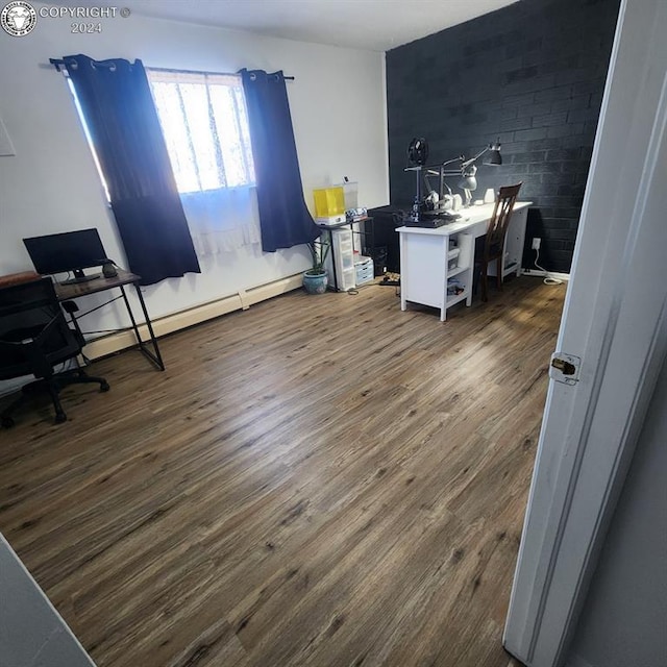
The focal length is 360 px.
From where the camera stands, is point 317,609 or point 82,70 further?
point 82,70

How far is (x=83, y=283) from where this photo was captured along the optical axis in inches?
105

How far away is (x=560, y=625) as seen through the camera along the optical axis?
903 mm

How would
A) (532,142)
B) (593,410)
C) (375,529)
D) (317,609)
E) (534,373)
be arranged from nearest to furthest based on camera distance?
(593,410), (317,609), (375,529), (534,373), (532,142)

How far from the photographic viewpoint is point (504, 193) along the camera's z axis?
10.0 feet

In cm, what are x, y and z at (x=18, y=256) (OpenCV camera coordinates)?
(-233, -56, 268)

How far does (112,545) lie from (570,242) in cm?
438

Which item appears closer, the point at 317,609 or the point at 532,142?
the point at 317,609

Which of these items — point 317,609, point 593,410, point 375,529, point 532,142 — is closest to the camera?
point 593,410

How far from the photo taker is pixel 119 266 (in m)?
3.17

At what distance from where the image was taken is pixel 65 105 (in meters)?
2.69

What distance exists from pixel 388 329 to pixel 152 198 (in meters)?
2.32

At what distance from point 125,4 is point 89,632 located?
147 inches

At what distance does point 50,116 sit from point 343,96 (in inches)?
118

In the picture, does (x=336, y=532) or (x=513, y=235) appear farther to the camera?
(x=513, y=235)

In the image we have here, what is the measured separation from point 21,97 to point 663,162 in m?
3.60

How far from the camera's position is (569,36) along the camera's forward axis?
3.19 metres

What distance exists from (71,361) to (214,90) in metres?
2.71

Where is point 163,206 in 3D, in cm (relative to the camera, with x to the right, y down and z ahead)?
(-149, -111, 317)

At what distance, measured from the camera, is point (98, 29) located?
106 inches

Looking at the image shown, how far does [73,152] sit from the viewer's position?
2779 millimetres

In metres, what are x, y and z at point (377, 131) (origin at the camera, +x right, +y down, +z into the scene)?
(0.59, -2.67, 4.80)

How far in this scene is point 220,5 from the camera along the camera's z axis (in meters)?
2.77
